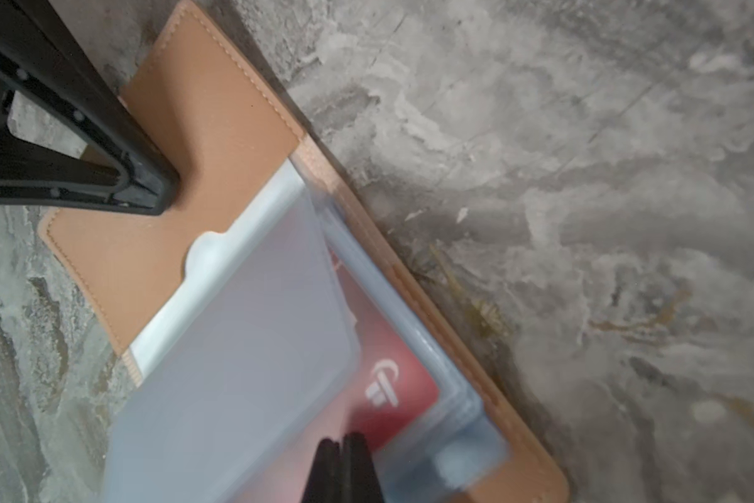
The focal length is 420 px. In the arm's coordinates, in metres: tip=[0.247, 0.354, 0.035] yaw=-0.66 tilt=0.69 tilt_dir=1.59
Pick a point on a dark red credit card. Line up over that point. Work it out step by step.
Dark red credit card: pixel (398, 371)
Spot straight below the gripper: (368, 423)
Offset right in the image ≈ 0.013 m
Offset up in the image ≈ 0.019 m
Image right, in the arm's axes = (cos(yaw), sin(yaw)) = (cos(-0.66), sin(-0.66)) = (0.790, -0.613)
Image up, in the arm's axes = (-sin(yaw), cos(yaw)) = (0.613, 0.790)
Move = offset right · image right + offset up · image up = 0.013 · (0.790, -0.613) + 0.019 · (0.613, 0.790) = (0.022, 0.007) m
New position = tip + move = (0.247, 0.354) + (0.022, 0.007) = (0.269, 0.361) m
Distance to move = √(0.022² + 0.007²) = 0.023 m
Lined up before the move (within 0.02 m)? 0.023 ≥ 0.02, so no
